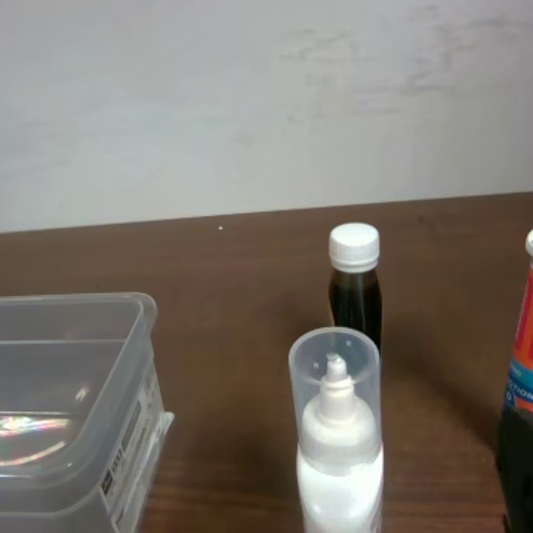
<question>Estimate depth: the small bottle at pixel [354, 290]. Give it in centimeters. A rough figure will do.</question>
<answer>Roughly 30 cm from the viewpoint.</answer>
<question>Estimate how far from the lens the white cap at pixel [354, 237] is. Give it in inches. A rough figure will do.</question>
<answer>12 in from the camera.</answer>
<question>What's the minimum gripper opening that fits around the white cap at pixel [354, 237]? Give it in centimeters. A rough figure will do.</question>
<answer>Maybe 3 cm.</answer>
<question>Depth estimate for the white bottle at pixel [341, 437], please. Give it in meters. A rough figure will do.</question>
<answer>Looks like 0.15 m.</answer>
